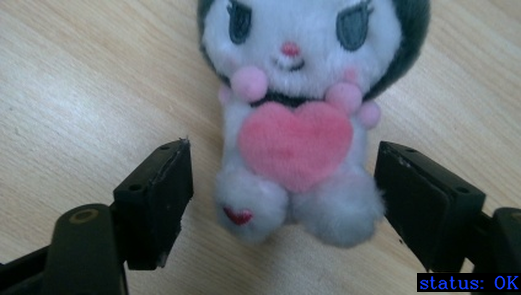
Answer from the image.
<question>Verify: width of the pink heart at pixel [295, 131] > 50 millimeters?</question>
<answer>No.</answer>
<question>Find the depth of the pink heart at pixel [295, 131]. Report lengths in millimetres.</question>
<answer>69 millimeters.</answer>
